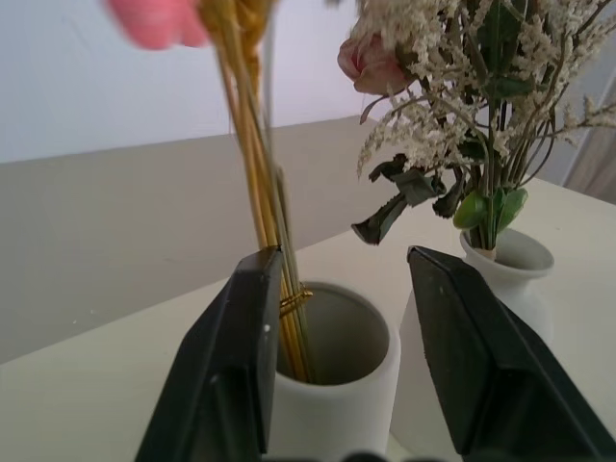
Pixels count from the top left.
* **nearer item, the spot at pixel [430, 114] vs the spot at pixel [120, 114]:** spot at pixel [430, 114]
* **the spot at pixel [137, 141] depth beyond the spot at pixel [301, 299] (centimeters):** 48.1
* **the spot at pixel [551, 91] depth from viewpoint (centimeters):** 13.8
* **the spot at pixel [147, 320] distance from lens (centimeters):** 30.6
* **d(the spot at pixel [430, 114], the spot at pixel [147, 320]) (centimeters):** 26.8
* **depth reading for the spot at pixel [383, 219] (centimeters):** 17.1
